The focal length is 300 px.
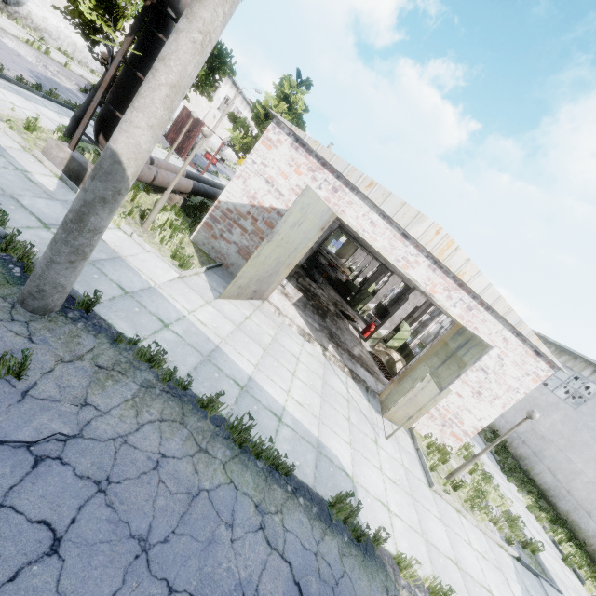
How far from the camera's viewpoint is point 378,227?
9852 millimetres

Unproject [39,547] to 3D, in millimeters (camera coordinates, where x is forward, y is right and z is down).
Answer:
(2539, -2202, 2122)

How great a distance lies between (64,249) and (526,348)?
12667 mm

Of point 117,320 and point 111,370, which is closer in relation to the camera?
point 111,370

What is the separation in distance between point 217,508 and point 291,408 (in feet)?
10.1

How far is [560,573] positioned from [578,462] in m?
9.41

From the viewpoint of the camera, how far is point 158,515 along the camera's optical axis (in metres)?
3.32

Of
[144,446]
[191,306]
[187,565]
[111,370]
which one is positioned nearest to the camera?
[187,565]

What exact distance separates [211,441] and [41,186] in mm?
6990

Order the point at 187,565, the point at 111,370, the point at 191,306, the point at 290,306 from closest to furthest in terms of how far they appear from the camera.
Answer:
the point at 187,565, the point at 111,370, the point at 191,306, the point at 290,306

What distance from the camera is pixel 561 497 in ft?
52.6

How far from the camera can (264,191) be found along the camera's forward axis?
396 inches

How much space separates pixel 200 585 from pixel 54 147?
32.7ft

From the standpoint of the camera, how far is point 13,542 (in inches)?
96.9

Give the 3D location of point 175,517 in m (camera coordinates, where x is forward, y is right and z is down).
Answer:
(3.42, -1.41, 2.52)

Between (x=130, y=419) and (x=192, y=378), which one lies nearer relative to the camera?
(x=130, y=419)

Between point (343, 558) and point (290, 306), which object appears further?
point (290, 306)

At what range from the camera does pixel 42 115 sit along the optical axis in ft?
34.0

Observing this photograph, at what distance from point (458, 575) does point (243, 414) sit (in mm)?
5739

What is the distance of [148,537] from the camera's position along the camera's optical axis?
10.2ft

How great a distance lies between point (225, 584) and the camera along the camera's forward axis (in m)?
3.25

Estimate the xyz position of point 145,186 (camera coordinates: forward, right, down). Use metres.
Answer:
(11.22, -5.73, -4.19)

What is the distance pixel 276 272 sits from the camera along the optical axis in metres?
9.69
